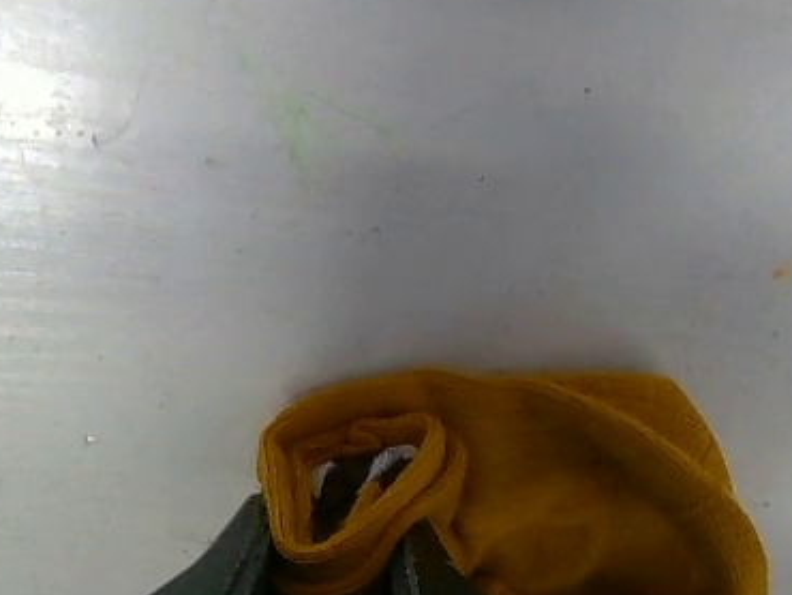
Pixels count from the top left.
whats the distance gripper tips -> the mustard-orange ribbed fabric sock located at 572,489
4 cm

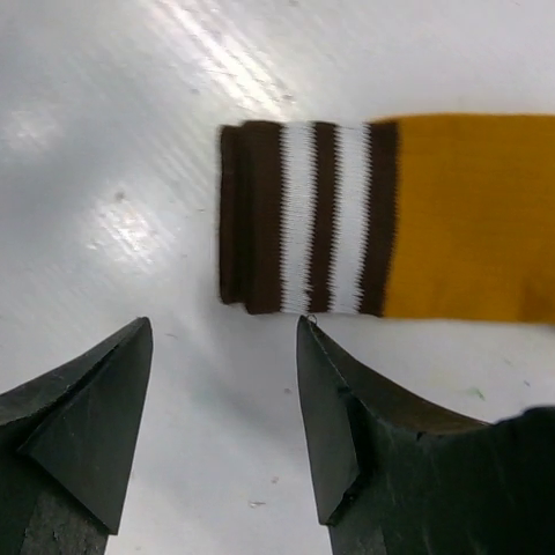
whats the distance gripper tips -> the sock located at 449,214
10 cm

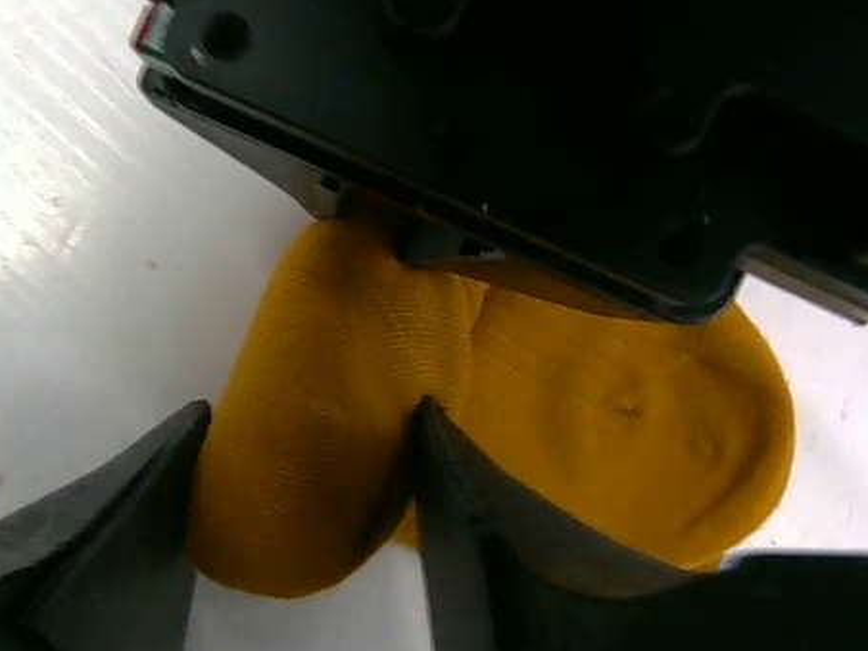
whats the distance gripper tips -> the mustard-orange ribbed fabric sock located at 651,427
9 cm

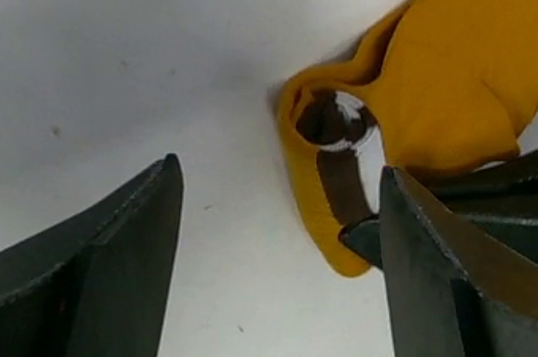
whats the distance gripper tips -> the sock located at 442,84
11 cm

